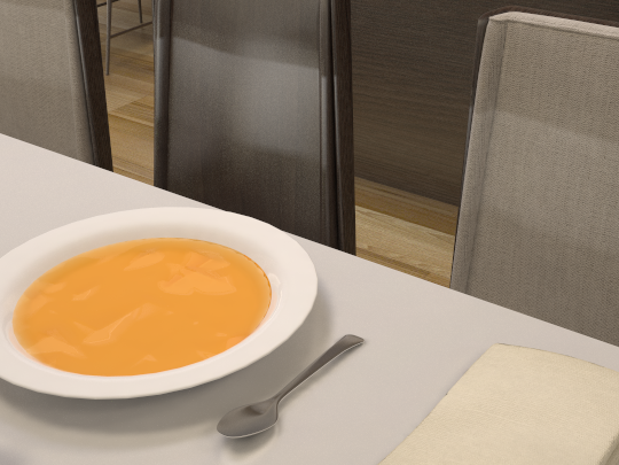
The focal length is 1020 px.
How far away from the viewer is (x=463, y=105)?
2617 millimetres

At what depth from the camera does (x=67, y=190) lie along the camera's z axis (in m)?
1.20

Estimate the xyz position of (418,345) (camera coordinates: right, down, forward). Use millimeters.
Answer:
(96, 98, 900)

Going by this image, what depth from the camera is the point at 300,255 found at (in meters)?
0.98

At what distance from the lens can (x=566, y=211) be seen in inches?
50.5

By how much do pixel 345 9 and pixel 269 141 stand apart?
246 millimetres

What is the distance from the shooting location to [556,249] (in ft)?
4.30

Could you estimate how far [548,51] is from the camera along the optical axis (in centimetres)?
124

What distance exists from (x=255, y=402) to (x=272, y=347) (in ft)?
0.15

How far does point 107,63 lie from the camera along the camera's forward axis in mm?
3778

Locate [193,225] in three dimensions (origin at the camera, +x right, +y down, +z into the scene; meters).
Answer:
(-0.12, -0.01, 1.05)

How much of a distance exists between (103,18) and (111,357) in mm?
3797

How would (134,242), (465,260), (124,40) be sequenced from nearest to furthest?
1. (134,242)
2. (465,260)
3. (124,40)

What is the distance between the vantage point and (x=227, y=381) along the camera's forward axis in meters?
0.86

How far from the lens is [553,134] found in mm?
1268

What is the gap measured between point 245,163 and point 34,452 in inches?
33.9

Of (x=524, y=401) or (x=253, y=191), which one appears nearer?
(x=524, y=401)

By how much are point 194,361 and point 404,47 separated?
1.93 metres

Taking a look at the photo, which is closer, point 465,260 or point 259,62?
point 465,260

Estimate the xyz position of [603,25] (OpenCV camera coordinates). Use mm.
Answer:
(356, -250, 1214)

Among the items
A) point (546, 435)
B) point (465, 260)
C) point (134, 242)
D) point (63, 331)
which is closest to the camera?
point (546, 435)

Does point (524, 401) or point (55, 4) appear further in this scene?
point (55, 4)

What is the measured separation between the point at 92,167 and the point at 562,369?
66 cm
